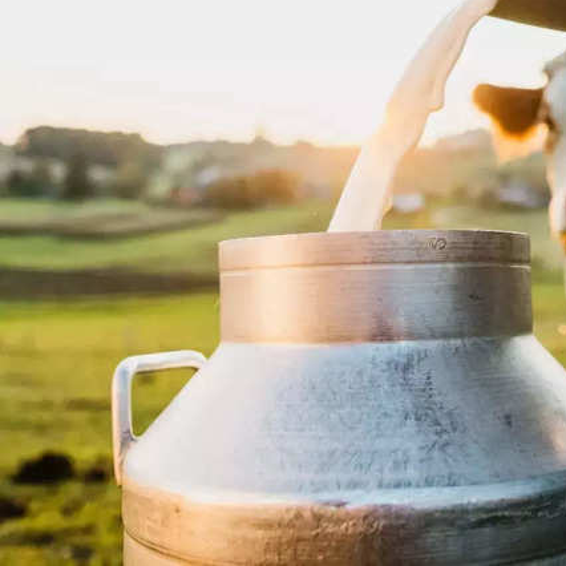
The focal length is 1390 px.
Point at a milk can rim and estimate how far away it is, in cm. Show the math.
Pixel: (376, 249)
Edge pixels: (219, 251), (528, 243)
Apparent size = √((528 - 219)² + (251 - 243)²) = 309 px
Actual size ≈ 21.8 cm
Depth = focal length × actual size / apparent size = 1390 × 21.8 / 309 = 98.1 cm
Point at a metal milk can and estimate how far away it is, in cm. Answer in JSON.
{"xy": [380, 419], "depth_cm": 94.6}
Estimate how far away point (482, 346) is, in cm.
99.7
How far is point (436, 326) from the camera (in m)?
0.98
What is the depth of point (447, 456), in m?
0.94
